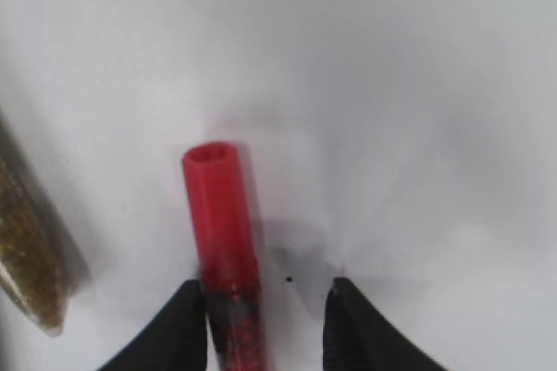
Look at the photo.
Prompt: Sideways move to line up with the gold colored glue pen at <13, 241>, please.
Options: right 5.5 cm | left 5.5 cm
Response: left 5.5 cm

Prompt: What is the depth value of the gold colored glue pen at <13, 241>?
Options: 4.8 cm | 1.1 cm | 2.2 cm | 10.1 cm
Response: 10.1 cm

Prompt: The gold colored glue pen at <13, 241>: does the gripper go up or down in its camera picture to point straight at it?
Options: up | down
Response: up

